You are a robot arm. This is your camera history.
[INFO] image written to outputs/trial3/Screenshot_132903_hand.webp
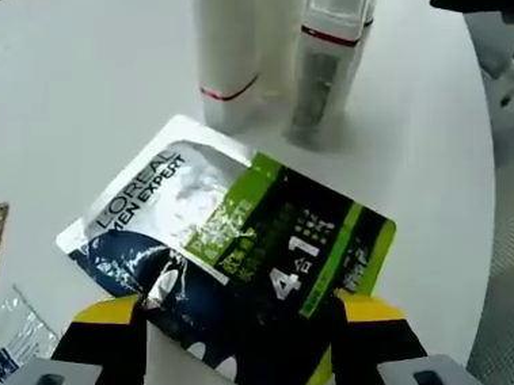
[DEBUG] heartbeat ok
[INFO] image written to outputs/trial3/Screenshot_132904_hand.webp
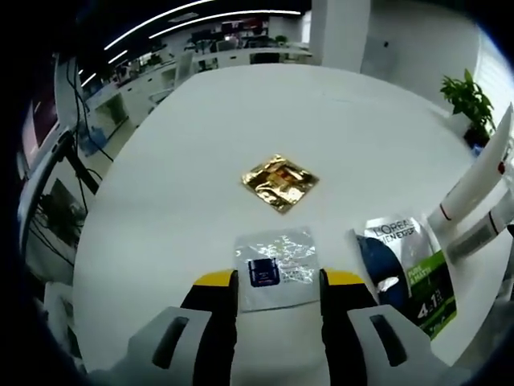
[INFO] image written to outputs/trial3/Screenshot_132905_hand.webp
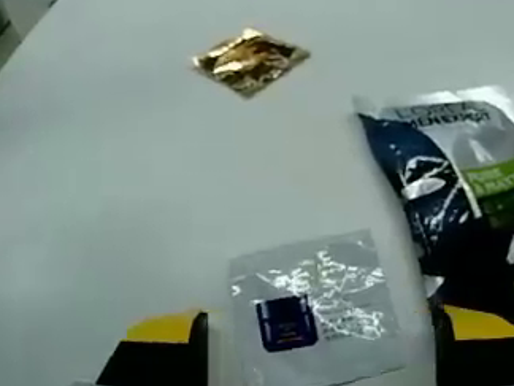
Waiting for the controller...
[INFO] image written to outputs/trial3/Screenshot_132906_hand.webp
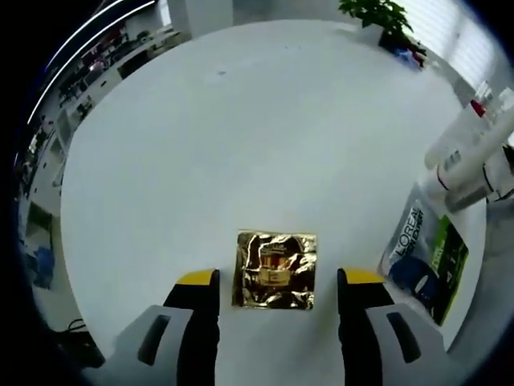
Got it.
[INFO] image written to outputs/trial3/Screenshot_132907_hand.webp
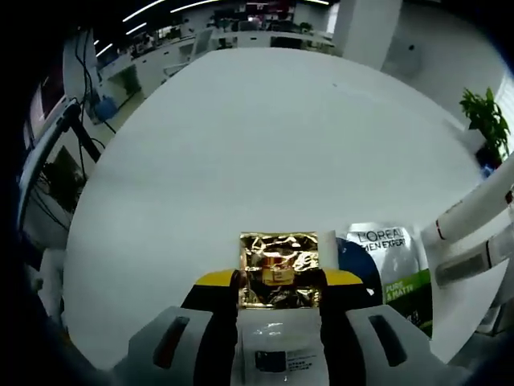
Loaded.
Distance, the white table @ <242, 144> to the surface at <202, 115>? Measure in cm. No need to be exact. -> 11
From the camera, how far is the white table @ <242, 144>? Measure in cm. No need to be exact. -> 20
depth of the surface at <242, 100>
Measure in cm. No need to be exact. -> 26
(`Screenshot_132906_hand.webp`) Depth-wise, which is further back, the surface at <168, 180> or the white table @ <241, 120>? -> white table @ <241, 120>
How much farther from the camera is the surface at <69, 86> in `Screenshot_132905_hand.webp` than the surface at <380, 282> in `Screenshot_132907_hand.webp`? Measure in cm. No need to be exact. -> 14
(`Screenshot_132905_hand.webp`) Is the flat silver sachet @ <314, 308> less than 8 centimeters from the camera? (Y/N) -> N
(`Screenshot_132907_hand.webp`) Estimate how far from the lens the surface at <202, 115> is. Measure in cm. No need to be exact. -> 23
